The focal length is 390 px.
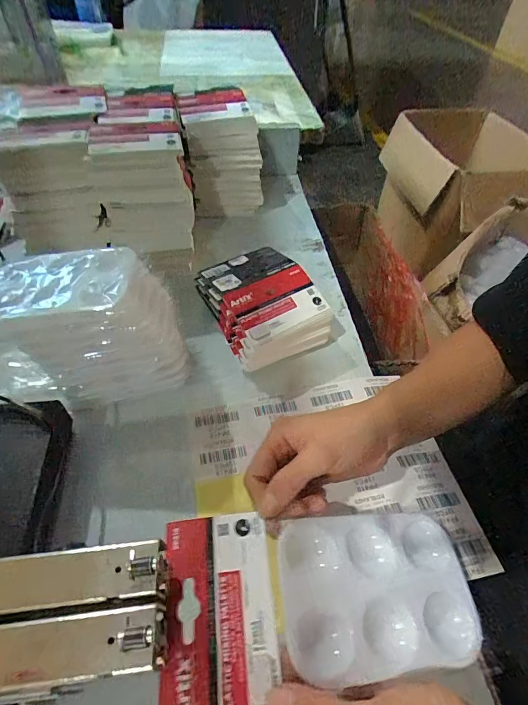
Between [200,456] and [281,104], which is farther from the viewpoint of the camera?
[281,104]

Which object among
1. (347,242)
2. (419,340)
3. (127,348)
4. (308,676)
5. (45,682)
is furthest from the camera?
(347,242)

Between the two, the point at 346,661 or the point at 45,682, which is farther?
the point at 346,661

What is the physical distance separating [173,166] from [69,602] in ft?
1.410

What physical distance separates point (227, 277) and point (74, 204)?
208 millimetres

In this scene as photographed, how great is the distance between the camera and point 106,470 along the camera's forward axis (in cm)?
34.7

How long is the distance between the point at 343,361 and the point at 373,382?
0.040 metres

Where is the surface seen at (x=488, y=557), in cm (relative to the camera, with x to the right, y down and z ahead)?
(18.5, 16.8, 31.8)

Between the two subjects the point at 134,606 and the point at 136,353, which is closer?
the point at 134,606

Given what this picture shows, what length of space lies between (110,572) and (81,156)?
425 millimetres

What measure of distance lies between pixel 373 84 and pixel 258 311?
95.73 inches

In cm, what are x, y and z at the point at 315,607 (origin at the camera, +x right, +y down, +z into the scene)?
(3.0, 15.0, 22.9)

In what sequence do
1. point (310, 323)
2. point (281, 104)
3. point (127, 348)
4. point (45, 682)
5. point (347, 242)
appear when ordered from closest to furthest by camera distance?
1. point (45, 682)
2. point (127, 348)
3. point (310, 323)
4. point (281, 104)
5. point (347, 242)

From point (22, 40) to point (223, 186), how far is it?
0.612 meters

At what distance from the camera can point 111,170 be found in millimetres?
441

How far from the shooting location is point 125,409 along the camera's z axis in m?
0.382

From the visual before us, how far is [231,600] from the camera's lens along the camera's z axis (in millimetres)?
228

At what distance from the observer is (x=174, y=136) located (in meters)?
0.456

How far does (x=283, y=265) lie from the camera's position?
1.448ft

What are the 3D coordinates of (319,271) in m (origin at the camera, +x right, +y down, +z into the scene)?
(0.078, -0.114, 0.542)

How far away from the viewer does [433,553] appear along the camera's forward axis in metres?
0.262

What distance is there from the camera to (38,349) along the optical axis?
0.334 metres

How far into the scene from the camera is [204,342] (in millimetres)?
451
